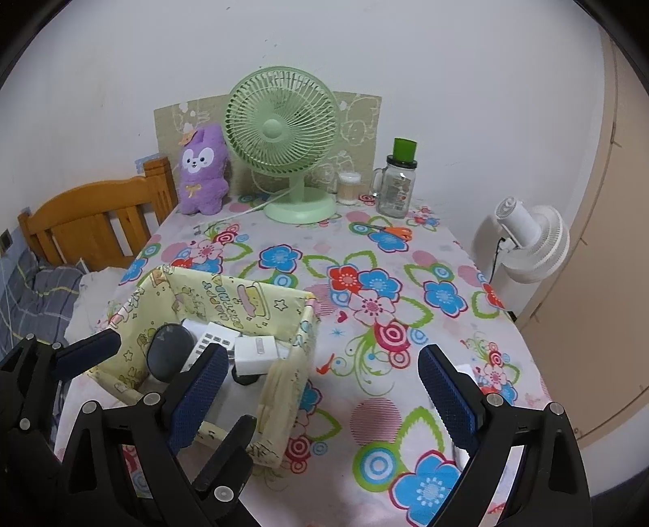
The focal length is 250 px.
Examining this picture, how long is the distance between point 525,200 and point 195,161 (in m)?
1.076

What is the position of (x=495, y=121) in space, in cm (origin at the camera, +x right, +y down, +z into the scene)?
(51.8, -46.6, 49.7)

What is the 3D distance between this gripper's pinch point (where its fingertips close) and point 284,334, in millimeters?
147

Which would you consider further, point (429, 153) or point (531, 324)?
point (531, 324)

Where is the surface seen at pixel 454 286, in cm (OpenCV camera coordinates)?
(23.0, 1.5, 39.1)

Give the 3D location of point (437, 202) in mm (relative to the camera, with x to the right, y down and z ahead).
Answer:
(358, -233, 691)

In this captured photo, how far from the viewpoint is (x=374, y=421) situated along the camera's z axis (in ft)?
0.742

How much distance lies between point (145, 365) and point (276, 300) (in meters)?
0.181

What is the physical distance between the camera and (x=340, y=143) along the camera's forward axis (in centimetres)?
57.0

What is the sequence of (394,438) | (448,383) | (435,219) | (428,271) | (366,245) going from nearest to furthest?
(448,383) < (394,438) < (428,271) < (366,245) < (435,219)

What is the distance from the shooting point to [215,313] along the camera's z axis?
0.891 ft

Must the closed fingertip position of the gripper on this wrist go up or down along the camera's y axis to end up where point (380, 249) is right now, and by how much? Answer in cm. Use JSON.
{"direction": "up", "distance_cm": 9.0}

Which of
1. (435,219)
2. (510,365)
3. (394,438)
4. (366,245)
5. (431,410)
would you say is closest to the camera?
(394,438)

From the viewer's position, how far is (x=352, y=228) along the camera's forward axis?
512 mm

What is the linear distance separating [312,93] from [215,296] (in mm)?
337

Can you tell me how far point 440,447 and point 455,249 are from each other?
403 millimetres

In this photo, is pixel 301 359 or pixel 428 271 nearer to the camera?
pixel 301 359

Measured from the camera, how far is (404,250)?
1.515 ft

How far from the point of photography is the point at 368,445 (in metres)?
0.208

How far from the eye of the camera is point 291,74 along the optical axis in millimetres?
299

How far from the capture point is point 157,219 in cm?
60.2

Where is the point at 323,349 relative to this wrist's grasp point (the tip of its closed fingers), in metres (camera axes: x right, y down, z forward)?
(0.000, 0.051, 0.166)

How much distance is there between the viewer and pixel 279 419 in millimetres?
148

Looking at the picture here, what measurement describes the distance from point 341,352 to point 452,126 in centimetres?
65.6

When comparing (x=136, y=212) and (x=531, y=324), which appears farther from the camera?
(x=531, y=324)

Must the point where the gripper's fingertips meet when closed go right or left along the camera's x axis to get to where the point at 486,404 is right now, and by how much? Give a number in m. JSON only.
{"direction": "right", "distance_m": 0.055}

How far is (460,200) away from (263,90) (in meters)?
0.660
